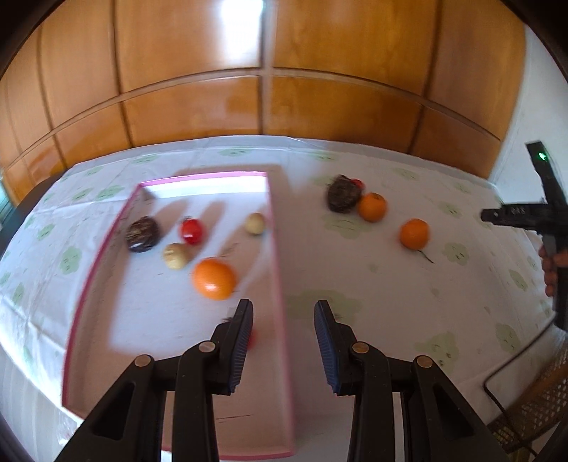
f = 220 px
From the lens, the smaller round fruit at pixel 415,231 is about 0.228 meters away.
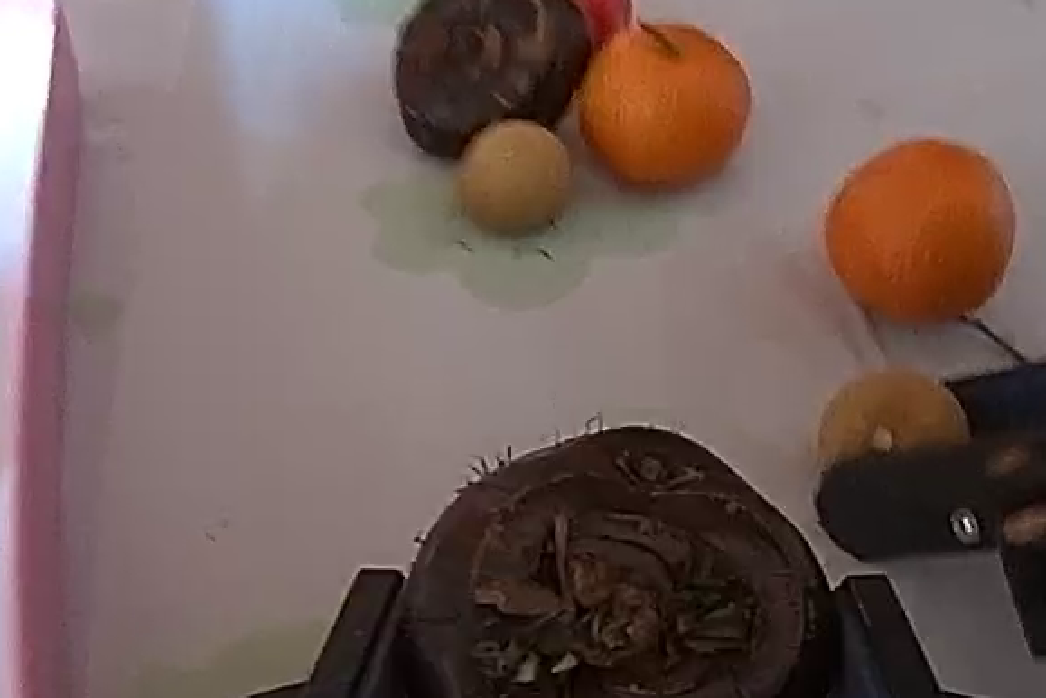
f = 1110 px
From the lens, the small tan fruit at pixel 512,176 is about 0.241 meters away.
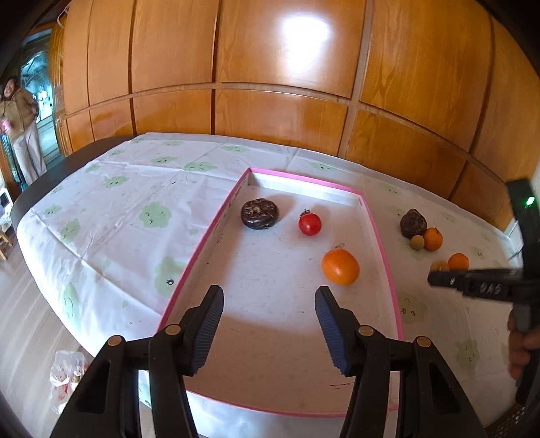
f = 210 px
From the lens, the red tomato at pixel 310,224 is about 0.242 meters away.
